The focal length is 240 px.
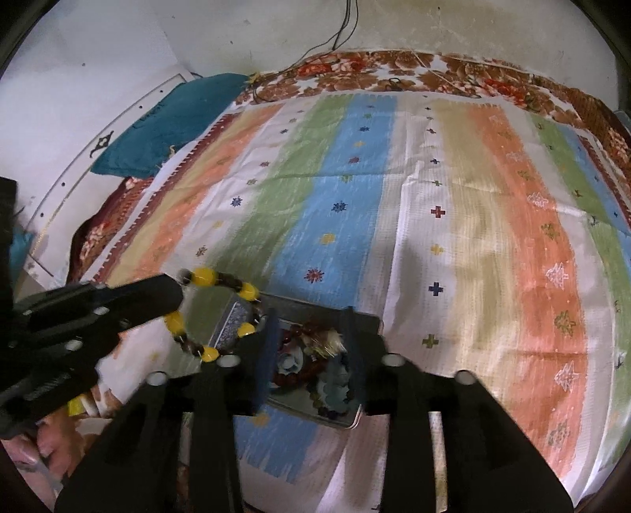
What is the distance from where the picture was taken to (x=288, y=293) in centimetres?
28.6

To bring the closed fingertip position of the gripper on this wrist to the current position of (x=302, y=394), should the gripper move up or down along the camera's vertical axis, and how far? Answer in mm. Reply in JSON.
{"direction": "down", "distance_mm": 99}

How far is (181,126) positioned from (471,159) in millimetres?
847

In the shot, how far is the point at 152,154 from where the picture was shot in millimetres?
606

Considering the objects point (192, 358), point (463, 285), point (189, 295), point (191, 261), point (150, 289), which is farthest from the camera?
point (191, 261)

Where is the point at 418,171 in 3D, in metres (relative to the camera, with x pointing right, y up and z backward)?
(0.163, 0.137, -0.342)

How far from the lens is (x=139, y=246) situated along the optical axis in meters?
0.430

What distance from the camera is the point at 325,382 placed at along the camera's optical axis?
0.215 meters

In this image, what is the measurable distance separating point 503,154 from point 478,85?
385mm

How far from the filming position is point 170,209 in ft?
1.541

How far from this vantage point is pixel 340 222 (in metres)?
0.329

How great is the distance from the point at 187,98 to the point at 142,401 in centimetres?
101.2

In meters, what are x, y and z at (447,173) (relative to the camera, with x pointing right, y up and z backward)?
(0.207, 0.132, -0.324)

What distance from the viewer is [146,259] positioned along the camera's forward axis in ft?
1.290

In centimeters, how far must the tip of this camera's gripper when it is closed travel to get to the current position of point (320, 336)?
11.3

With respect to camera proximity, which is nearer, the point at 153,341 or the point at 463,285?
the point at 463,285

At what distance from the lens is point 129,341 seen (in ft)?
0.962

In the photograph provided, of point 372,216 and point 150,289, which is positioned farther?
point 372,216

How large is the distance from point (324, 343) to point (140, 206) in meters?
0.634

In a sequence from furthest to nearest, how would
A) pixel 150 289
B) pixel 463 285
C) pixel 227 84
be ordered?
pixel 227 84
pixel 463 285
pixel 150 289

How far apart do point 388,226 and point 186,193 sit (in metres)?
0.446

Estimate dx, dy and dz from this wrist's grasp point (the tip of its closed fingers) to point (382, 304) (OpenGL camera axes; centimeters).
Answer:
(7.2, -1.3, -12.1)

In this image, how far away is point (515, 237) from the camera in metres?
0.240

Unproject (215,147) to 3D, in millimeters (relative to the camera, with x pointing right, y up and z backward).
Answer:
(-281, 314, -597)

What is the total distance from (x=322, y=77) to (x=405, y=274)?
80.1 cm

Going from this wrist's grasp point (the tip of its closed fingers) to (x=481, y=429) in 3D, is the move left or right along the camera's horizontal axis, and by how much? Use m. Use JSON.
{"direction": "right", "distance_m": 0.048}

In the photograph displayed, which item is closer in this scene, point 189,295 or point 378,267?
point 378,267
